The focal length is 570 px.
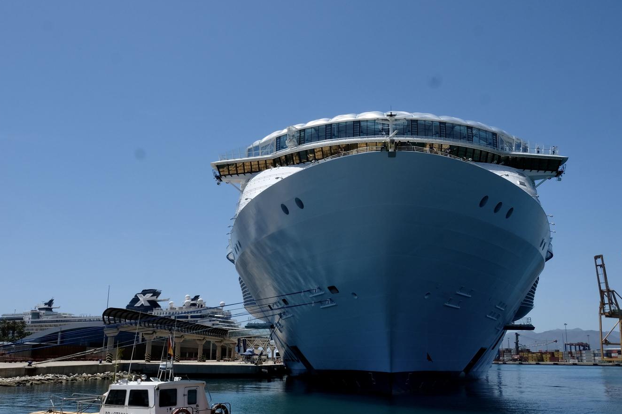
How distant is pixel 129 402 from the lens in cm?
1255

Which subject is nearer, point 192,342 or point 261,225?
point 261,225

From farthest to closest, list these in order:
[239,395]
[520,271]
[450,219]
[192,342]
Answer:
[192,342]
[239,395]
[520,271]
[450,219]

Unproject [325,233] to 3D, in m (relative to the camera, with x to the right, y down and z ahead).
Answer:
(0.56, 1.02, 21.56)

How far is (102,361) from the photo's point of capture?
163ft

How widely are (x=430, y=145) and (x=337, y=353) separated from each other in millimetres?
11089

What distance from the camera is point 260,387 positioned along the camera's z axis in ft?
123

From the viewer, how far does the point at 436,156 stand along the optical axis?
65.1ft

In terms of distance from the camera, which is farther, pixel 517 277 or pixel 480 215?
pixel 517 277

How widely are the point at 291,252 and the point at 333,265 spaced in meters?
2.21

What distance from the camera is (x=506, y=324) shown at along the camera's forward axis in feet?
98.1

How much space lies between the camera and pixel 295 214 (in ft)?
72.4

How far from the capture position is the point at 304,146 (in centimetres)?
2917

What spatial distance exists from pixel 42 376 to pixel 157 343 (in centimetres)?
1747

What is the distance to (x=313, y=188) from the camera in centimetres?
2117

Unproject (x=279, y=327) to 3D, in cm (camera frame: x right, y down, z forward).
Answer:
(-160, 619, 2886)

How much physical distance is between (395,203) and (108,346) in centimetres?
4104

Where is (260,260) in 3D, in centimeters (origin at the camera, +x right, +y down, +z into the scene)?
(-230, 246, 2577)

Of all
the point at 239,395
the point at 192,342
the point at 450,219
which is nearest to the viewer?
the point at 450,219

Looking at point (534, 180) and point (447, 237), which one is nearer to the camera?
point (447, 237)

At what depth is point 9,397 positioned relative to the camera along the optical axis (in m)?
29.1

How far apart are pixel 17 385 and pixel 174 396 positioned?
1146 inches

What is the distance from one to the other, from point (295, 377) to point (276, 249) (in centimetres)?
1206
